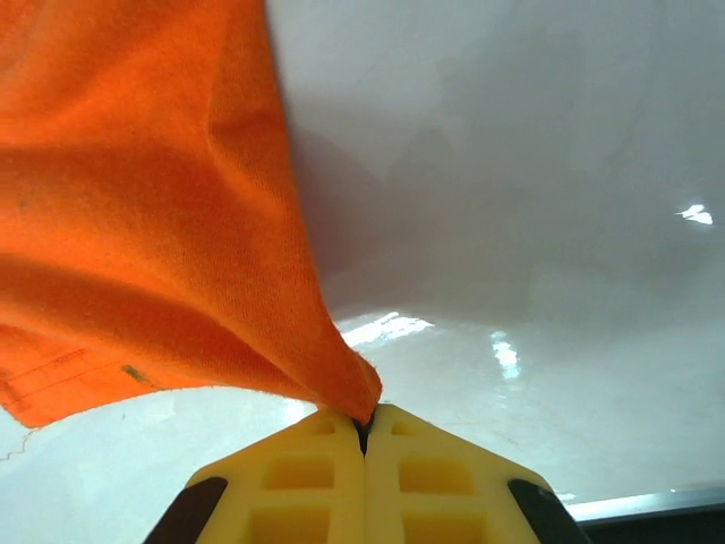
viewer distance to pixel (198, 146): 110 mm.
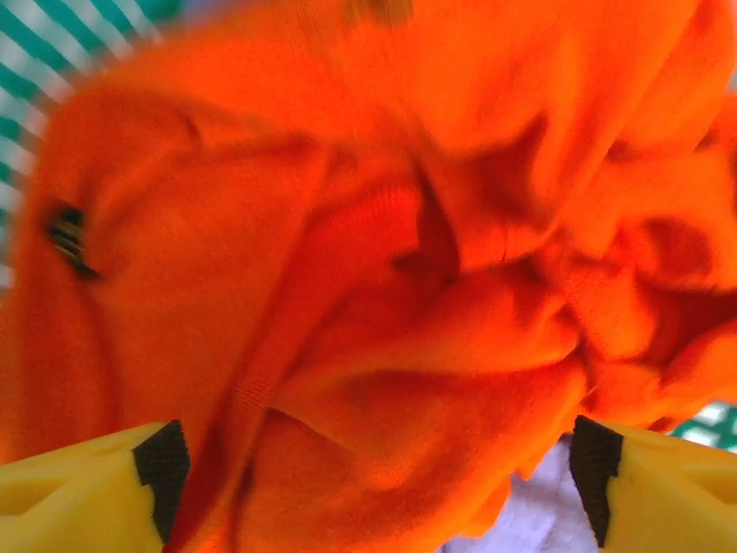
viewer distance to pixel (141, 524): 78 mm.
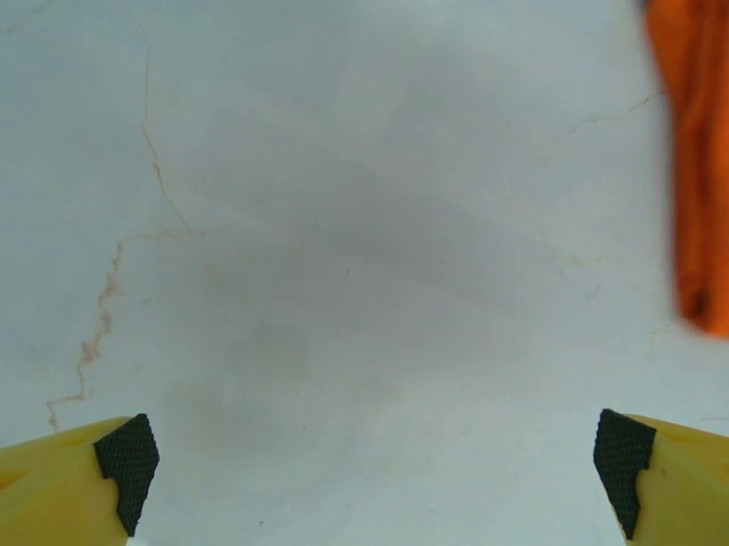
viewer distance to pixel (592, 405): 194 mm.
